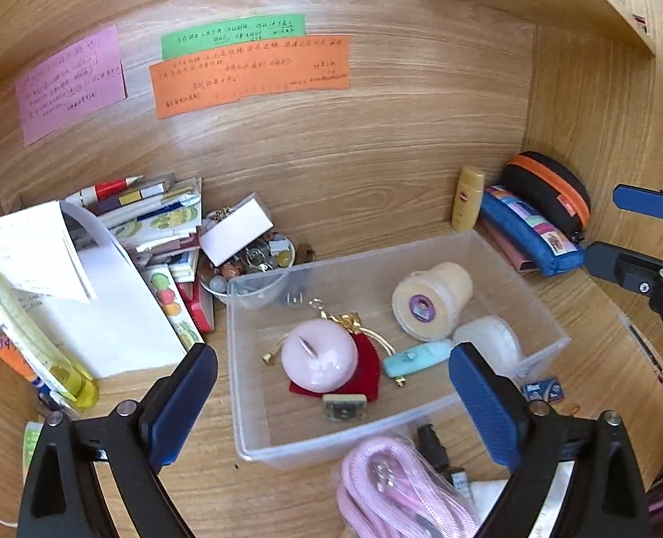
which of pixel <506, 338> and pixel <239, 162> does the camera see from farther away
pixel <239, 162>
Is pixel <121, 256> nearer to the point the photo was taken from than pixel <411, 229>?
yes
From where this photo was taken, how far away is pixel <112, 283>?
Depth: 195 mm.
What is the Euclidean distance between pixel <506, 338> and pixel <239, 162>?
311 mm or so.
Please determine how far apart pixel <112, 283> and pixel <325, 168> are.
They're about 261 mm apart.
